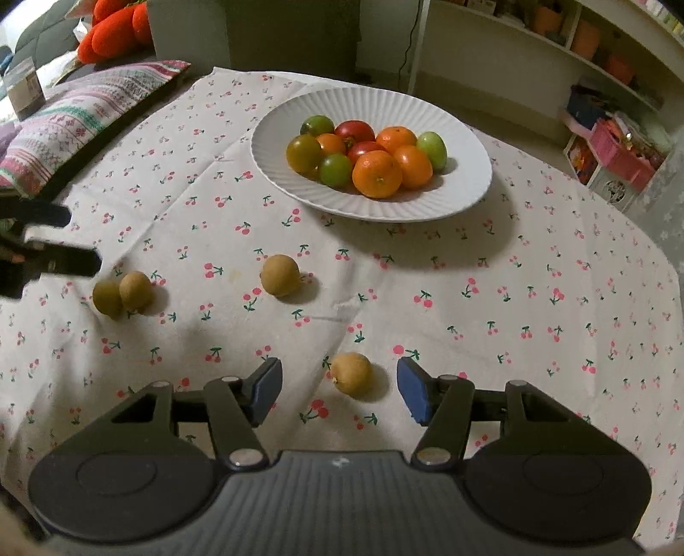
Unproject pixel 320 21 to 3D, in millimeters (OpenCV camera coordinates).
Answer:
(-48, -667, 578)

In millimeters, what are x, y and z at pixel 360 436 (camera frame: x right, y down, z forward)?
(12, 84, 170)

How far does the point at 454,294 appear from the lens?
222 millimetres

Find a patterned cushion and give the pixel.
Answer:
(77, 116)

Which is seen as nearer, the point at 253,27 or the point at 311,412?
the point at 311,412

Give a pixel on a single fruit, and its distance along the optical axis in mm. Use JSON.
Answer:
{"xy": [280, 275], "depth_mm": 200}

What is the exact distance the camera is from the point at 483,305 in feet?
0.718

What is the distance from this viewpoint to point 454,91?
104.6cm

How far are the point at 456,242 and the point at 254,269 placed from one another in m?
0.163

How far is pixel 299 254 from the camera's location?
0.234m

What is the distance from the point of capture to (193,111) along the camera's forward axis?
35.3 centimetres

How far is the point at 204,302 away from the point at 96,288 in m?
0.089

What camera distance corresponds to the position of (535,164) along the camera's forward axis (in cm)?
32.4

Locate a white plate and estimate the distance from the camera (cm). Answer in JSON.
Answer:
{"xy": [466, 188], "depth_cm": 23.1}

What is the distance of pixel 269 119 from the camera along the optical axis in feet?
0.859

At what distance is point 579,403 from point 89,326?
0.376 m

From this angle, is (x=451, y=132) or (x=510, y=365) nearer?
(x=510, y=365)

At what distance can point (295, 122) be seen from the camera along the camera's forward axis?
0.277 meters

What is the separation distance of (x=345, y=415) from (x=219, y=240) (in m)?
0.162

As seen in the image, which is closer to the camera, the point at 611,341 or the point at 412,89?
the point at 611,341
